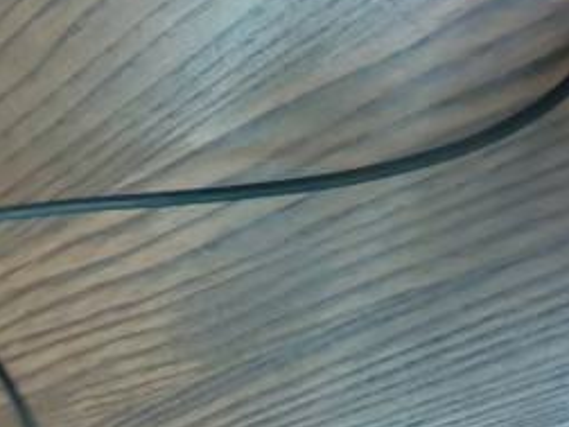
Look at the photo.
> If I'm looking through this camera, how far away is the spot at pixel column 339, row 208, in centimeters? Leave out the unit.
22.8
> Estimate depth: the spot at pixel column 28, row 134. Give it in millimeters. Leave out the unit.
239
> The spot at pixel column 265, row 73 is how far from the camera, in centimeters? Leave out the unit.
22.0
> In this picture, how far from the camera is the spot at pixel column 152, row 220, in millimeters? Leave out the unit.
240
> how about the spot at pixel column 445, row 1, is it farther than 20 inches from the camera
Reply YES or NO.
NO.
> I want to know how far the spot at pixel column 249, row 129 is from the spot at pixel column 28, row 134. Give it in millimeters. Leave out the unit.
77
